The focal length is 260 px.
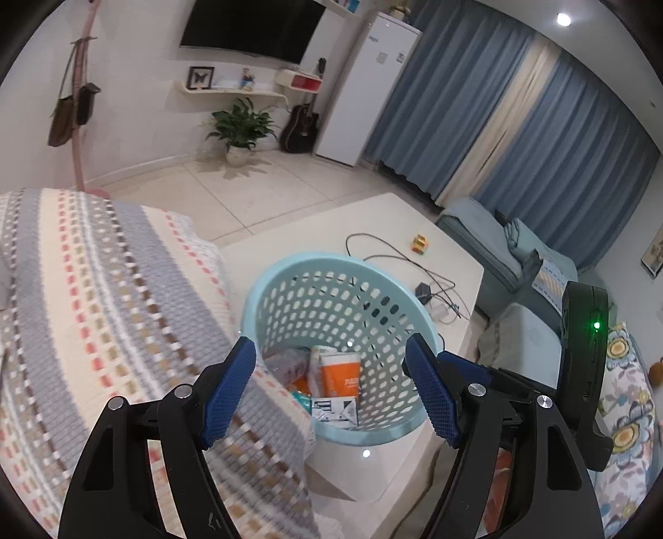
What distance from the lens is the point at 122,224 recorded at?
16.1 centimetres

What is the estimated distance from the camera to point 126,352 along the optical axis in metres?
0.11

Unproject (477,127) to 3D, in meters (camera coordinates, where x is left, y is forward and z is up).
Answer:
(-1.412, 1.889, 1.443)

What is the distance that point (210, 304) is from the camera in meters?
0.17

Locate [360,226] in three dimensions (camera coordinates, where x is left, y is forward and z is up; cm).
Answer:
(-10.9, 100.0, 19.2)

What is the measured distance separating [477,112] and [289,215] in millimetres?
2094

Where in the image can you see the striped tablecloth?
(95, 299)

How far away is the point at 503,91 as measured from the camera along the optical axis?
1.56 meters

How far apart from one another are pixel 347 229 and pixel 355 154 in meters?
1.86

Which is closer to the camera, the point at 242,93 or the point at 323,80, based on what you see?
the point at 242,93

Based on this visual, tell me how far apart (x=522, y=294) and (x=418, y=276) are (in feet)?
2.87

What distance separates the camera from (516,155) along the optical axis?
70.24 inches

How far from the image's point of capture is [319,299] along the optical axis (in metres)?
0.43

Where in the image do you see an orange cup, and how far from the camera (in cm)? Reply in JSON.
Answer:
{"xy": [342, 375], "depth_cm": 40.3}

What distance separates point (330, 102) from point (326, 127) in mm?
360

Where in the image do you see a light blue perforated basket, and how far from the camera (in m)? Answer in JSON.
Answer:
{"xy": [290, 270], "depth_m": 0.338}

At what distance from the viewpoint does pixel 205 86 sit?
4.006ft

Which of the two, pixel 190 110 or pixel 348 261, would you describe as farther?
pixel 190 110

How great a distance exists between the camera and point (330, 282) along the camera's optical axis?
40.4 centimetres

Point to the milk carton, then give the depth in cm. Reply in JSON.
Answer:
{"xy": [336, 411], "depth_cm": 26.8}

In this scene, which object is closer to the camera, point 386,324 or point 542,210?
point 386,324
